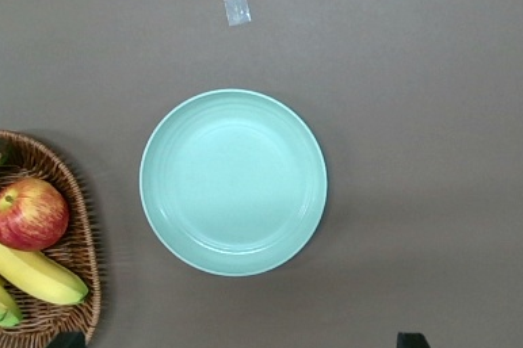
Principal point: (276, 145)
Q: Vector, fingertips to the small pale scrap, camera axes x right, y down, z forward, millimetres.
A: (-33, -211, 390)
